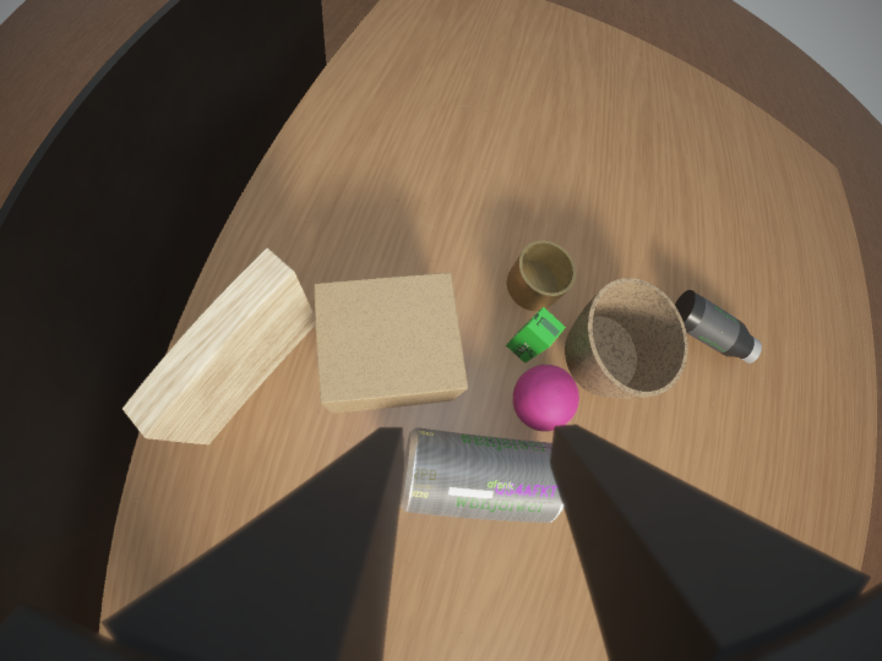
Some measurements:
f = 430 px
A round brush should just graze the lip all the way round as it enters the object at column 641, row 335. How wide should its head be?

~9.6cm

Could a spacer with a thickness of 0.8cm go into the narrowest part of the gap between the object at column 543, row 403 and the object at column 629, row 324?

yes

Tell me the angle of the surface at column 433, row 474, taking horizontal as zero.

~1°

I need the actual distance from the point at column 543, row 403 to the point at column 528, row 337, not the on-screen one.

~5.5cm

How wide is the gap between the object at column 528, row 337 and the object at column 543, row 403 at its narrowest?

~0.8cm

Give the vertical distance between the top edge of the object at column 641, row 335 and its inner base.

~6.8cm

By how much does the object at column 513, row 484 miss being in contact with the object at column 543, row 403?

~0.9cm

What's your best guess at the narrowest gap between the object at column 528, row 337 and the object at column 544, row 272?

~2.0cm

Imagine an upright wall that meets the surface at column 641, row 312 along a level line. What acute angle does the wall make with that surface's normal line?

~81°

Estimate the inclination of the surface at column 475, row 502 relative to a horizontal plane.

~33°

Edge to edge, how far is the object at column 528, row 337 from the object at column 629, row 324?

~1.7cm

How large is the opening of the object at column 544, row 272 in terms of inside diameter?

~4.9cm

